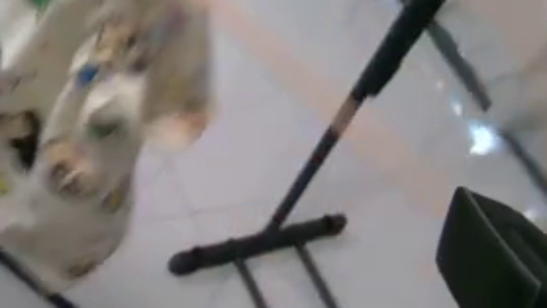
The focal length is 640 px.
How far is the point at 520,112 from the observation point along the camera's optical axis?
5.569 ft

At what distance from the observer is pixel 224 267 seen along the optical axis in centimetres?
123.8

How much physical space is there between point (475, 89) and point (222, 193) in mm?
817

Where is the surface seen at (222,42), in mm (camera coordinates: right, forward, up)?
(-135, 1631, 278)

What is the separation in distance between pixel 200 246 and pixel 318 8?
0.875 meters

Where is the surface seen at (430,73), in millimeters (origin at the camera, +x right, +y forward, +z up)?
(410, 1843, 211)

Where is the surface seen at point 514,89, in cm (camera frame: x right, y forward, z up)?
(57.7, 169.7, 15.2)

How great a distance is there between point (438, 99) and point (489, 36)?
208 mm

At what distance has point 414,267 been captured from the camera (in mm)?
1405

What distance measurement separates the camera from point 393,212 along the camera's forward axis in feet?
4.861

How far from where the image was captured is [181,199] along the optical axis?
1304 millimetres

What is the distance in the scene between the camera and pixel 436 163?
1.632 meters

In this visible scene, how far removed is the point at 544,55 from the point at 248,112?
70.7 centimetres

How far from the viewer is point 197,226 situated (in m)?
1.277

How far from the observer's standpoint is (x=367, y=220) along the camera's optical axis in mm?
1444

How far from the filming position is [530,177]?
1.688 m
